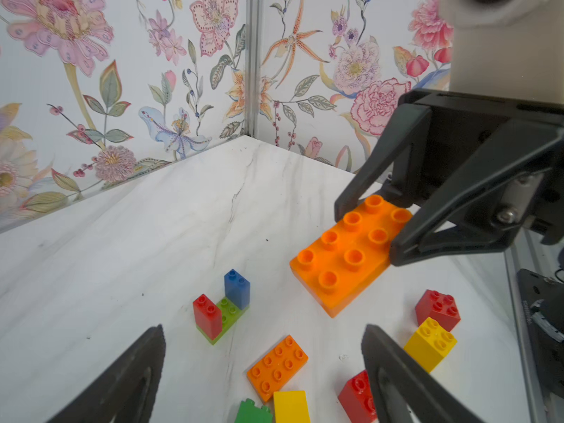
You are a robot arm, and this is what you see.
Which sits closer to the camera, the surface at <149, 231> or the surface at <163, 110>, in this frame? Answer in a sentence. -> Comparing how far the surface at <149, 231> and the surface at <163, 110> are from the camera, the nearer is the surface at <149, 231>.
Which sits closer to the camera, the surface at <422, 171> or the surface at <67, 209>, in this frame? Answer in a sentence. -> Comparing how far the surface at <422, 171> and the surface at <67, 209> are from the camera, the nearer is the surface at <422, 171>.
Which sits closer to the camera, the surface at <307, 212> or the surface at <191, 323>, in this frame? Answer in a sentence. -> Comparing how far the surface at <307, 212> and the surface at <191, 323> are from the camera, the nearer is the surface at <191, 323>.
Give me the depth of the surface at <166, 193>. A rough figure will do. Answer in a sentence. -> The range from the camera to the surface at <166, 193> is 50 centimetres.
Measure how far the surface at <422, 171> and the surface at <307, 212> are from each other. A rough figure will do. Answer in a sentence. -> Measured point to point, the surface at <422, 171> and the surface at <307, 212> are 34 centimetres apart.
